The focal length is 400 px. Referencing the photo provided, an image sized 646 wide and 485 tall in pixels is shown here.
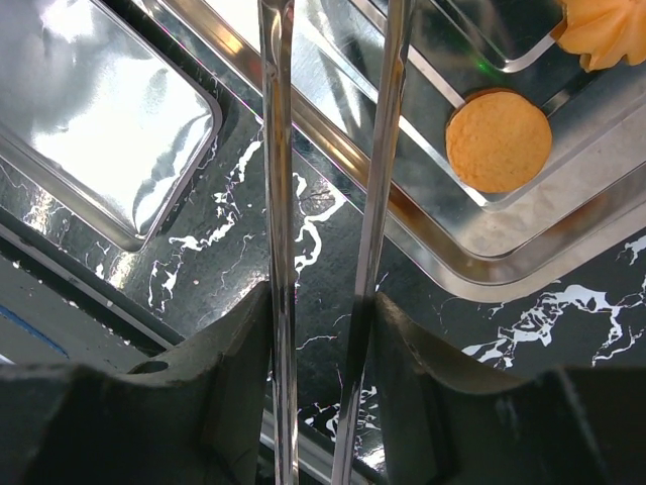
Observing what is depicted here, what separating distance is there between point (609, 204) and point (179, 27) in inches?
8.23

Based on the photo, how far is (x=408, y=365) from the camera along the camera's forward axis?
0.258 ft

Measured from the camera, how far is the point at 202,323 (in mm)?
280

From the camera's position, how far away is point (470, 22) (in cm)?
15.8

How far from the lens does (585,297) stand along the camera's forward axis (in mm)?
202

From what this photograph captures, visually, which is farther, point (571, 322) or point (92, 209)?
point (92, 209)

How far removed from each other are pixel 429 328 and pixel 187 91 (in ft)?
0.611

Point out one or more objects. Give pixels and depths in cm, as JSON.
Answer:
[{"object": "scalloped orange cookie", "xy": [604, 30], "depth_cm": 14.0}, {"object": "shiny foil lid", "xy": [91, 111], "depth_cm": 21.7}]

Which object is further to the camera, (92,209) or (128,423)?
(92,209)

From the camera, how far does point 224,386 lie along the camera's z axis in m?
0.072

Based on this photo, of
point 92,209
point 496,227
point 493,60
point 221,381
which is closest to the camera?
point 221,381

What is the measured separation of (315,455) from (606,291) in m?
0.243

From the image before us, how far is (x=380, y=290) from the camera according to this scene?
23.1cm

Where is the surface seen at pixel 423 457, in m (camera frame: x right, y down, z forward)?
(0.016, 0.035, 0.065)

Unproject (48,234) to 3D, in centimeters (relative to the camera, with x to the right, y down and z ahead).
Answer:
(-19.5, -0.8, 27.5)

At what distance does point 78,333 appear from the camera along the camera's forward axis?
0.317 metres

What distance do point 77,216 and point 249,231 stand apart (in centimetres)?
12.4

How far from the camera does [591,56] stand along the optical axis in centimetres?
14.9
